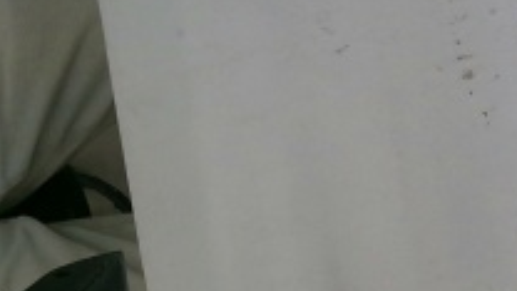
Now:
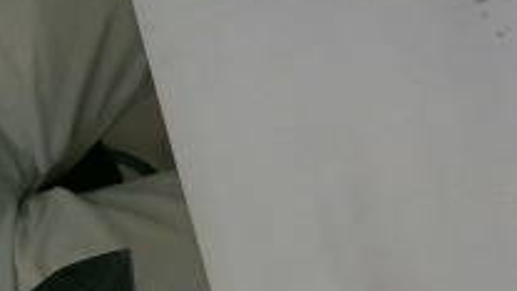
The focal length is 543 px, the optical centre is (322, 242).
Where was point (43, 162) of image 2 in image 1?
[0, 184]
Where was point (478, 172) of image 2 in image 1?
[452, 256]
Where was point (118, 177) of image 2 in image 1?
[85, 211]
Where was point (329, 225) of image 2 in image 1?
out of view
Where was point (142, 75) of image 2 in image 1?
[109, 103]
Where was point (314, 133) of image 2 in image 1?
[284, 199]
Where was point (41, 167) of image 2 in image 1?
out of view
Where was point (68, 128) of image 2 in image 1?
[32, 151]
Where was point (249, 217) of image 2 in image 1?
[208, 283]
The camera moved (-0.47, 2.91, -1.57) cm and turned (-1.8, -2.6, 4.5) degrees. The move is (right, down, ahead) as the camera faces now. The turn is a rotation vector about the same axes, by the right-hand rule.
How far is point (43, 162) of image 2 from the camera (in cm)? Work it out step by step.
In image 1: (0, 184)
Lens distortion: small
Corrected for the turn = (0, 184) rotated by (1.8, 2.6, -4.5) degrees = (27, 192)
Parallax in y = 192 - 162 = 30 px
Pixels from centre = 192 - 242 = -50 px
Depth = (focal length × move down - pixels from centre × move ahead) / parallax = (543 × 2.91 - (-50) × (-1.57)) / 30 = (1580.13 - 78.5) / 30 = 1501.63 / 30 = 50.1 cm
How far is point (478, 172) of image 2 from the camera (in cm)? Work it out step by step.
In image 1: (452, 256)
Lens distortion: small
Corrected for the turn = (452, 256) rotated by (1.8, 2.6, -4.5) degrees = (478, 228)
Parallax in y = 228 - 172 = 56 px
Pixels from centre = 228 - 242 = -14 px
Depth = (focal length × move down - pixels from centre × move ahead) / parallax = (543 × 2.91 - (-14) × (-1.57)) / 56 = (1580.13 - 21.98) / 56 = 1558.15 / 56 = 27.8 cm
